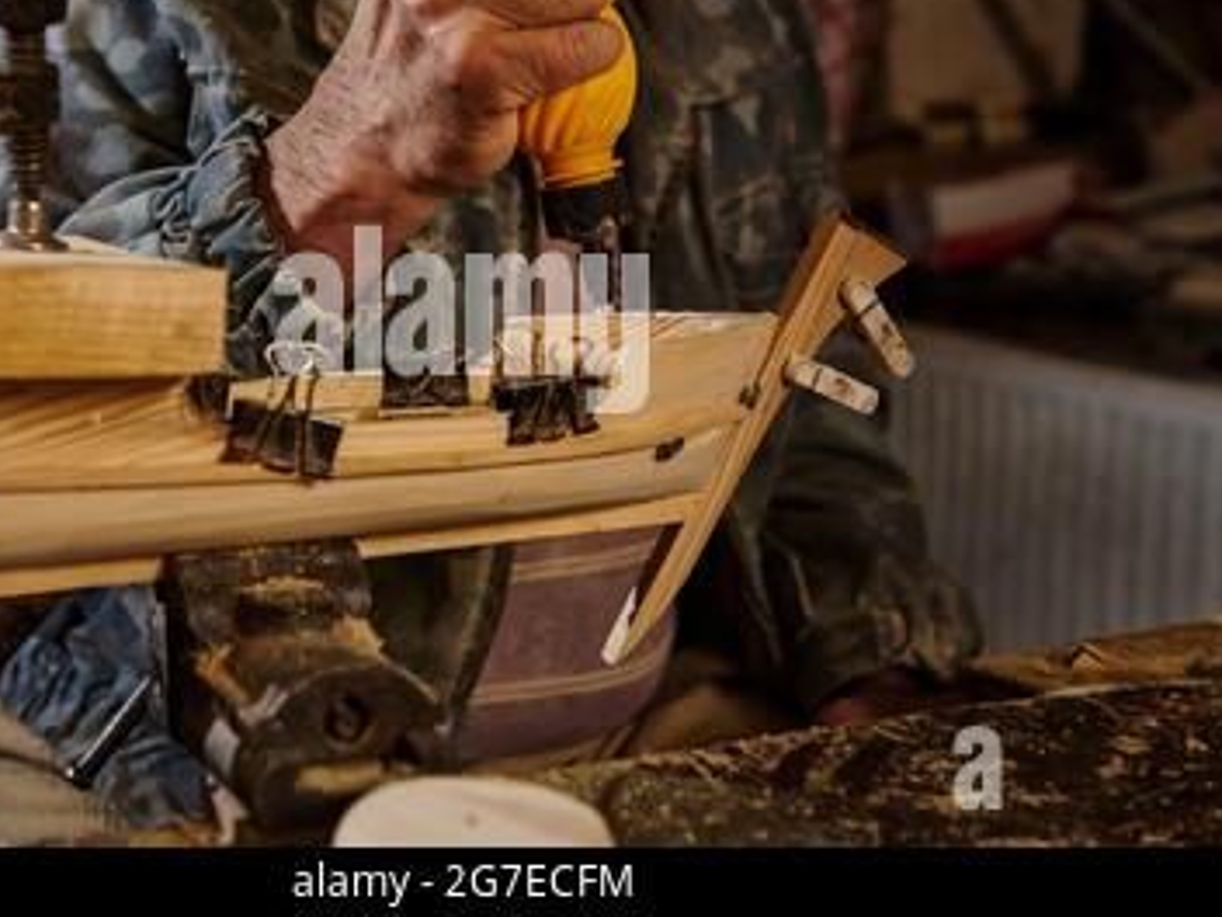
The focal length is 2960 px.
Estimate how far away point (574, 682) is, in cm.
155.5
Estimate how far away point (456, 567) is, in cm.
148.2
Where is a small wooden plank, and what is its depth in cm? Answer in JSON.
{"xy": [192, 442], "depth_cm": 106.5}
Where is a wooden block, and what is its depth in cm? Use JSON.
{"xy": [26, 310], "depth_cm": 100.5}
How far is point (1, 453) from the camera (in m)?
1.025
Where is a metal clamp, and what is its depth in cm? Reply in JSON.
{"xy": [286, 418], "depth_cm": 107.9}
